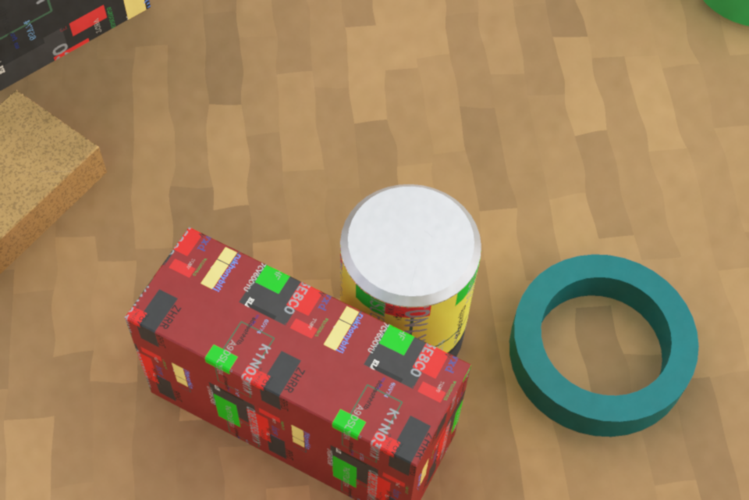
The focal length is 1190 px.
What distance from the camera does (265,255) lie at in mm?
738

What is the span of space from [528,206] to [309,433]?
0.773 feet

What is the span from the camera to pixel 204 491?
26.08 inches

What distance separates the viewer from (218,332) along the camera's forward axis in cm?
60.1

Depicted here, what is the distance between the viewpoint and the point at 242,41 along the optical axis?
2.692 ft

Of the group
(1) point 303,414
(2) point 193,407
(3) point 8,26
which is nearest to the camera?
(1) point 303,414

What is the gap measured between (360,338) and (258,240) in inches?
6.48

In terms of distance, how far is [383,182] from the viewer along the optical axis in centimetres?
76.7

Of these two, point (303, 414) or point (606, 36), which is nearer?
point (303, 414)

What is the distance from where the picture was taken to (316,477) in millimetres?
664

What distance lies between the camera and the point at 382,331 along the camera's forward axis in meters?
0.603

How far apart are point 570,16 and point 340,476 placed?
38.3 centimetres

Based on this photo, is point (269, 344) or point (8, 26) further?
point (8, 26)

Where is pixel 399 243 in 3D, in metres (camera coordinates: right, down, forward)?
(0.013, -0.003, 0.617)

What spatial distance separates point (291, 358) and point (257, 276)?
5.0 cm

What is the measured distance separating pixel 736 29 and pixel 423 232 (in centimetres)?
34.8

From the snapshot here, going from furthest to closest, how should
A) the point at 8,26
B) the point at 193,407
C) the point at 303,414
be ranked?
the point at 8,26 → the point at 193,407 → the point at 303,414

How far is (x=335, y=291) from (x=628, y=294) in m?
0.177

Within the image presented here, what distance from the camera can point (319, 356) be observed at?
59.6cm

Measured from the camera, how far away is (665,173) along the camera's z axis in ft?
2.544

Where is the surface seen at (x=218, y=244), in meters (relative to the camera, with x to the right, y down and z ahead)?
(-0.083, -0.003, 0.626)

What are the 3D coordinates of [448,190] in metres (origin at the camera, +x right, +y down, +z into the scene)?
(0.048, -0.038, 0.765)

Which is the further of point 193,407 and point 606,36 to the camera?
point 606,36
